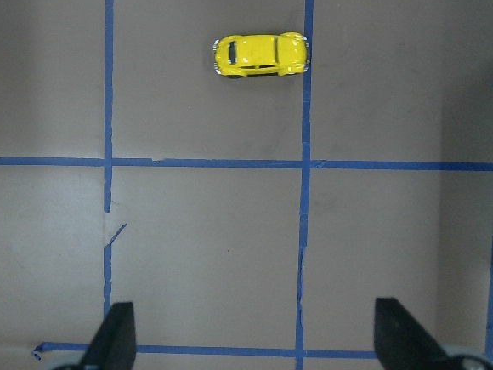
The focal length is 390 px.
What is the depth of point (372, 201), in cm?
48.9
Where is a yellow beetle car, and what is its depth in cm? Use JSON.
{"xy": [242, 55], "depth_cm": 45.8}
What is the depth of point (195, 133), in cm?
49.1
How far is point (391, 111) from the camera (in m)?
0.48
